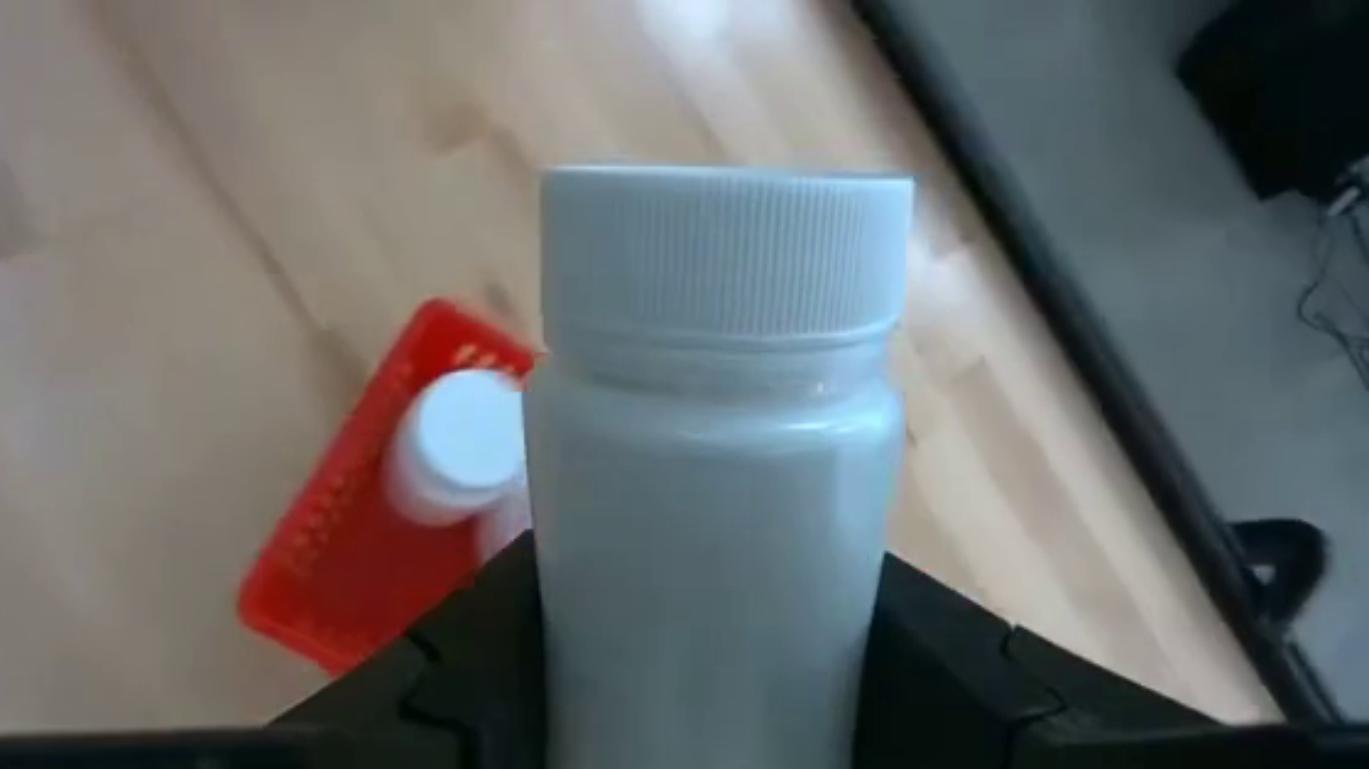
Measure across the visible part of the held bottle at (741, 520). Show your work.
Actual span ≈ 3.4 cm
Edges: (531, 514), (886, 525)
Span in pixels = √((886 − 531)² + (525 − 514)²) = 355 px
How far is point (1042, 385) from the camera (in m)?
0.436
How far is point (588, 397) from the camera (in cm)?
7.0
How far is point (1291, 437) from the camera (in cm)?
200.8
